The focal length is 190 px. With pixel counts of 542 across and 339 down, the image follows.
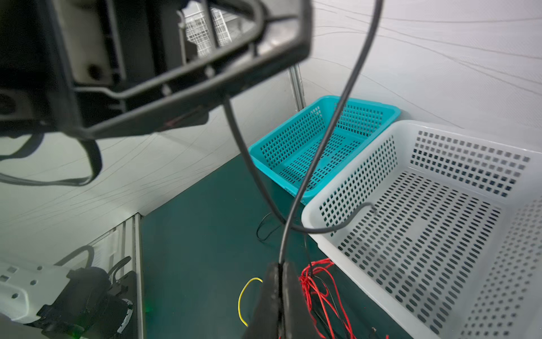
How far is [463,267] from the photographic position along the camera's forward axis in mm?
300

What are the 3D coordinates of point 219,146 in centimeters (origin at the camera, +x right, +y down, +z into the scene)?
(-22.9, -6.0, 72.2)

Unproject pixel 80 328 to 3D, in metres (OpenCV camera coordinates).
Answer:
(-0.313, 0.240, 0.297)

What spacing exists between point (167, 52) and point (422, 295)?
1.337ft

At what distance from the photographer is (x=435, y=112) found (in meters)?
0.447

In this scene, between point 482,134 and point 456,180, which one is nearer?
point 482,134

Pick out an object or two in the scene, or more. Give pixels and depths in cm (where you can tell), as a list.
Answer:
- white basket (381,137): 41.8 cm
- black cable (331,129)
- yellow cable (239,299)

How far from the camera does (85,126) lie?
0.206 feet

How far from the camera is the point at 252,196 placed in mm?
554

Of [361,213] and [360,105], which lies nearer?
[361,213]

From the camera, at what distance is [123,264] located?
0.456 m

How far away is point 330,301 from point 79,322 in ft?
1.310

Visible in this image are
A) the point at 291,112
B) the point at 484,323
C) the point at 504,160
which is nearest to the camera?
the point at 484,323

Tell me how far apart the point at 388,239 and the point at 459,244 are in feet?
0.351

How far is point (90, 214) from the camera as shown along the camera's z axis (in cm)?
56.9

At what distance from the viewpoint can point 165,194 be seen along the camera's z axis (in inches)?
26.39

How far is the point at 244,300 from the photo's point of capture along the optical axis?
360 millimetres

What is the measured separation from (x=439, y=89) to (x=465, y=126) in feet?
0.307
